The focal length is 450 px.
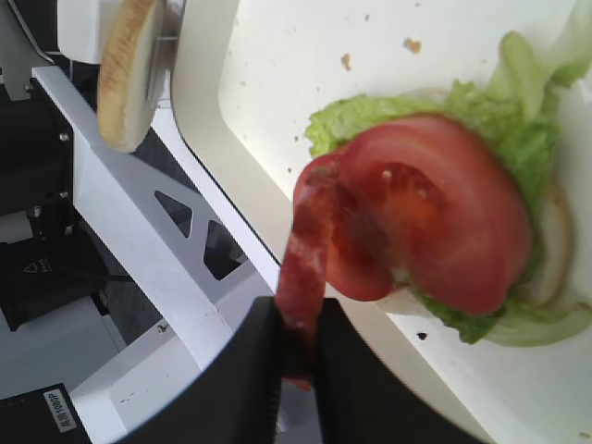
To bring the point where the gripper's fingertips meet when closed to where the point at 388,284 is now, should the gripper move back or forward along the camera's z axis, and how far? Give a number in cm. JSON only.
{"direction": "forward", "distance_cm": 4.6}

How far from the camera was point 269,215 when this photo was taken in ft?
0.759

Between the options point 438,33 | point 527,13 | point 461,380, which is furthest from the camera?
point 461,380

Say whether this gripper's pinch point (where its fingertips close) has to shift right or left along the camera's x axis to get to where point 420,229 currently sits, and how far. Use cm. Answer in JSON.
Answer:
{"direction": "right", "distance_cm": 3.7}

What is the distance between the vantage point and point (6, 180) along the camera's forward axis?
1.233ft

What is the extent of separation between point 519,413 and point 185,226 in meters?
0.351

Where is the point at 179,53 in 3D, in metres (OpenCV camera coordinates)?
(-0.060, -0.079, 0.231)

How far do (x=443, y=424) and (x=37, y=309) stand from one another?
3354 millimetres

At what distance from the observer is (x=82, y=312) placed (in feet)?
10.184

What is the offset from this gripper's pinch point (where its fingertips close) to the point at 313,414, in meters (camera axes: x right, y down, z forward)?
(0.014, 0.160, 0.305)

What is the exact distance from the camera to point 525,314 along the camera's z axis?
0.462 ft

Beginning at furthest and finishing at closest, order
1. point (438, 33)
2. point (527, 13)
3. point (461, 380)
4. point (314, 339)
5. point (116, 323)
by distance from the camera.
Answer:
point (116, 323) > point (461, 380) > point (438, 33) > point (527, 13) > point (314, 339)

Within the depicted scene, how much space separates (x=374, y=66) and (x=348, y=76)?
0.045ft

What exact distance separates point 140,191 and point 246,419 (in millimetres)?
374

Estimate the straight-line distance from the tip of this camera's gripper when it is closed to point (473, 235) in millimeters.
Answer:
53

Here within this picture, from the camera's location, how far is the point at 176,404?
0.072 meters

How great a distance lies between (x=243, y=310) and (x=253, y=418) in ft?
1.452

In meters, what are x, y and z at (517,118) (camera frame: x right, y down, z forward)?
(0.058, -0.024, 0.121)

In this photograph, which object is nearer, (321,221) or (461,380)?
(321,221)

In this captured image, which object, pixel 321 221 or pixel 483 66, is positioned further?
pixel 483 66

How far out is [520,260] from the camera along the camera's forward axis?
12.1 cm

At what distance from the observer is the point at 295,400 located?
44.0 centimetres

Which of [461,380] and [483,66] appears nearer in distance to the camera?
[483,66]

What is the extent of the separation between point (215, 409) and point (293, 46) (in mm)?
170

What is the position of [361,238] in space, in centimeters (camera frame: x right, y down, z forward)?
(2.3, 1.1, 16.6)

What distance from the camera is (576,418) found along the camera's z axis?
0.507ft

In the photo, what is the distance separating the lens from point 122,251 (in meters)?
0.475
